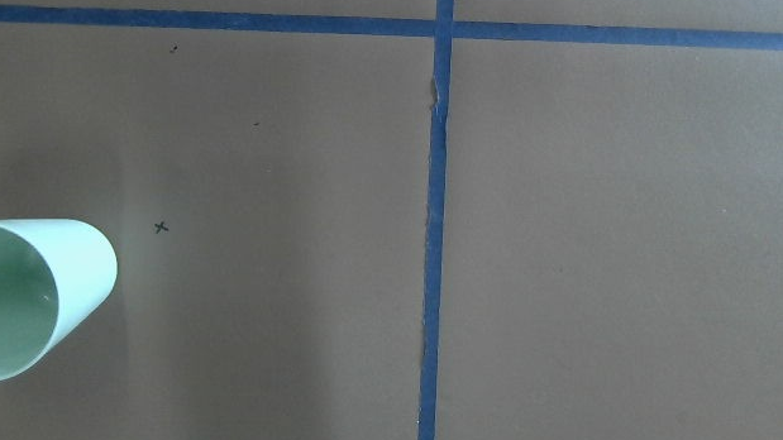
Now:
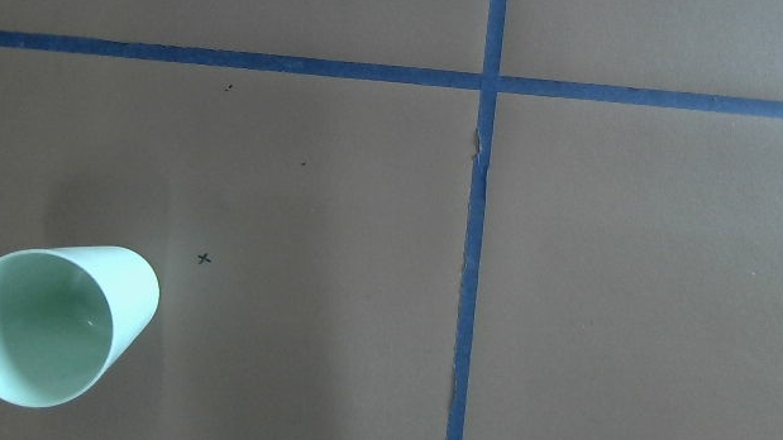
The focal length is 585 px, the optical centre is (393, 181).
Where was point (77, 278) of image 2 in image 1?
[31, 253]
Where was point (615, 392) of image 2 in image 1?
[588, 339]
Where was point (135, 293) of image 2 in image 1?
[88, 265]
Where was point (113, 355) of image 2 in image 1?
[62, 325]
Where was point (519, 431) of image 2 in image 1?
[493, 383]
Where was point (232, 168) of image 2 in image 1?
[183, 132]
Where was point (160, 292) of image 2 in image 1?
[118, 264]
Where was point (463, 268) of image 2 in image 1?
[427, 222]
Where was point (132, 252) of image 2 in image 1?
[84, 223]
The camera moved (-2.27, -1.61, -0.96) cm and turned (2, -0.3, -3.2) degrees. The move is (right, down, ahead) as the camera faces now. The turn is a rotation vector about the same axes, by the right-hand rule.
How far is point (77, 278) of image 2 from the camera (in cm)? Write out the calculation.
Match in image 1: (31, 253)
Lens distortion: small
Without the rotation = (31, 253) rotated by (-2, 0.3, 3.2) degrees = (30, 253)
Disparity in x = 30 − 77 = -47 px
Pixels from centre = 30 − 393 = -363 px
Depth = (focal length × move right − pixels from centre × move ahead) ÷ disparity = (585 × (-2.27) − (-363) × (-0.96)) ÷ (-47) = (-1327.95 − 348.48) ÷ (-47) = -1676.43 ÷ (-47) = 35.7 cm
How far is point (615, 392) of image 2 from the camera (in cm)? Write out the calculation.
Match in image 1: (588, 339)
Lens distortion: small
Without the rotation = (588, 339) rotated by (-2, 0.3, 3.2) degrees = (584, 372)
Disparity in x = 584 − 615 = -31 px
Pixels from centre = 584 − 393 = 191 px
Depth = (focal length × move right − pixels from centre × move ahead) ÷ disparity = (585 × (-2.27) − 191 × (-0.96)) ÷ (-31) = (-1327.95 − (-183.36)) ÷ (-31) = -1144.59 ÷ (-31) = 36.9 cm
